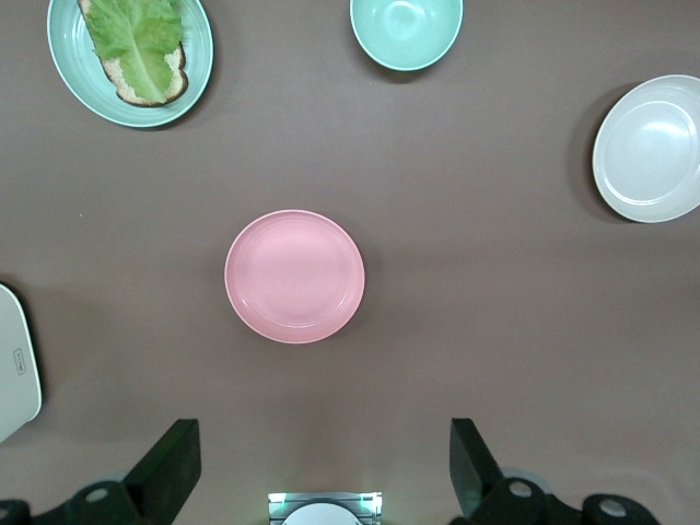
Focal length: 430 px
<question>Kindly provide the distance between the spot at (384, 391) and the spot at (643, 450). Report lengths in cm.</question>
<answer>46.8</answer>
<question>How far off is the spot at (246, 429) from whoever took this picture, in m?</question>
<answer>0.689</answer>
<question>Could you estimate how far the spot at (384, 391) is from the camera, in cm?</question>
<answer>68.0</answer>
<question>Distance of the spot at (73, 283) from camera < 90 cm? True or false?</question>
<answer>True</answer>
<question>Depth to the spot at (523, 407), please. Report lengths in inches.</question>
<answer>27.4</answer>
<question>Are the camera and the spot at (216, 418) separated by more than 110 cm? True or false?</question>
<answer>False</answer>
